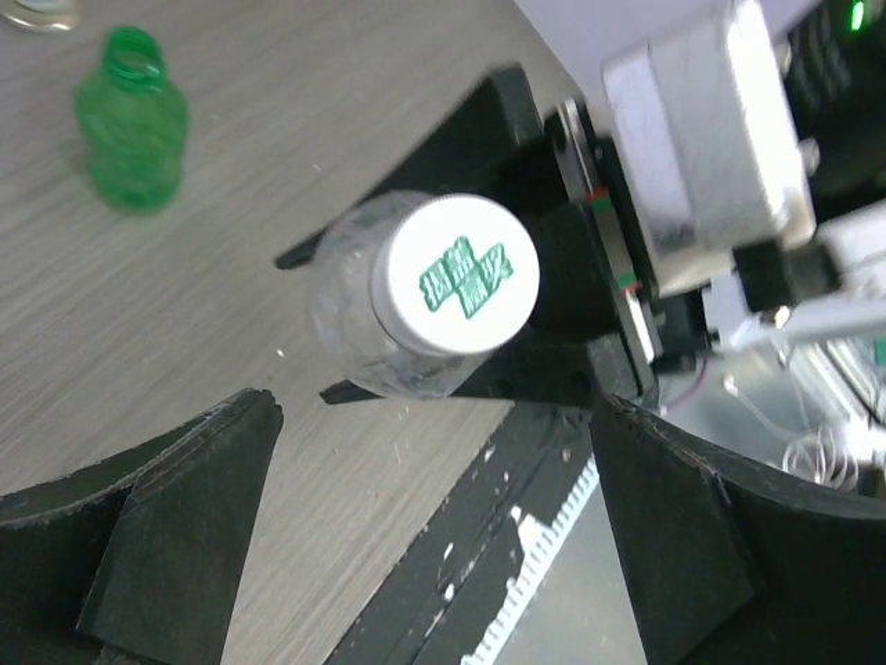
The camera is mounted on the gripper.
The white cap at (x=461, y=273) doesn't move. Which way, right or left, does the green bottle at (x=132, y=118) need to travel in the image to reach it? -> right
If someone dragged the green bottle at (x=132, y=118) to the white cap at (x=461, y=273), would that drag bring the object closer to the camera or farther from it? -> closer
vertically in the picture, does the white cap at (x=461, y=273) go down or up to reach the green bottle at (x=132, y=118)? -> up
